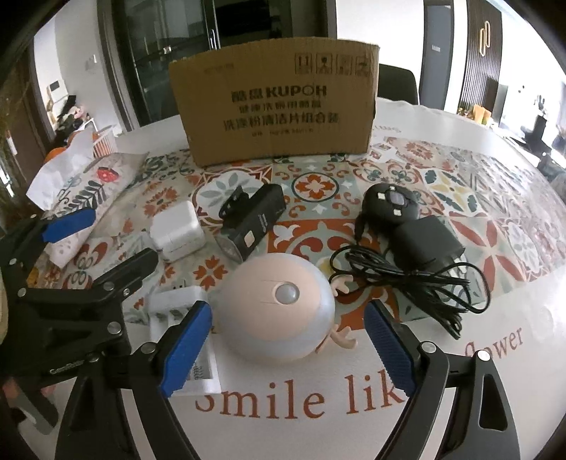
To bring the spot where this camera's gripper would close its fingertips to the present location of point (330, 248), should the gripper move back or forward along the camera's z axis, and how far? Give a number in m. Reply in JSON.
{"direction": "forward", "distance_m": 0.044}

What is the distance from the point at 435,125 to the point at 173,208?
561 millimetres

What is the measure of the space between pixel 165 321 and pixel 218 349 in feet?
0.146

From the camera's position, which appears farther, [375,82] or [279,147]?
[279,147]

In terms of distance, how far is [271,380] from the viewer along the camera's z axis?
114 millimetres

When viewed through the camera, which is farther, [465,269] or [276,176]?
[276,176]

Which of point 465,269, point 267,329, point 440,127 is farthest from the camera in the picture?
point 440,127

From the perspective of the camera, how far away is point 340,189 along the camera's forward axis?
219 millimetres

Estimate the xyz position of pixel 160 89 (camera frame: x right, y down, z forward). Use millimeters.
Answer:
(-939, -1147, 1115)

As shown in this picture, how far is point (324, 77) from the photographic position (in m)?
0.180

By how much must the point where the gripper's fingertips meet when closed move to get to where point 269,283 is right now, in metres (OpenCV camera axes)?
(-0.011, -0.014, -0.009)

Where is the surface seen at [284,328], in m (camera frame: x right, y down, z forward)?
(-0.001, 0.043, 0.104)

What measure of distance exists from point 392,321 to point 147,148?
50.6 cm

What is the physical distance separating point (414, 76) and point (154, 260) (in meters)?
0.947

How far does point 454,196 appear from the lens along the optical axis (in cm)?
20.8

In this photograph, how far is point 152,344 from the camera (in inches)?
2.75

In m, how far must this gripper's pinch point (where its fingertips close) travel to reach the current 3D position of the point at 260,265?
0.028

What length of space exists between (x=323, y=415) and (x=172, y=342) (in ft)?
0.311

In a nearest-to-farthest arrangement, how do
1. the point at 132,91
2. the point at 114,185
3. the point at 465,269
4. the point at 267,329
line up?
the point at 267,329, the point at 465,269, the point at 114,185, the point at 132,91

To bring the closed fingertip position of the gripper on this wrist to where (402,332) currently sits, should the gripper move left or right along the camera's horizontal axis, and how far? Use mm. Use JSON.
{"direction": "right", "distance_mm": 47}

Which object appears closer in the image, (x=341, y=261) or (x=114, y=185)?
(x=341, y=261)

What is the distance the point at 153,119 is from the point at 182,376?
1.907m

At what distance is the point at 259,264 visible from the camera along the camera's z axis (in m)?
0.131

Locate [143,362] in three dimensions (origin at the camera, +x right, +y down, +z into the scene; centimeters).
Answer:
(-5.3, 4.4, 5.9)

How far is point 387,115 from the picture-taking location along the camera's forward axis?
0.388 m

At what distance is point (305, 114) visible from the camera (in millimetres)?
218

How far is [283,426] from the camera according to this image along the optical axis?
3.74 inches
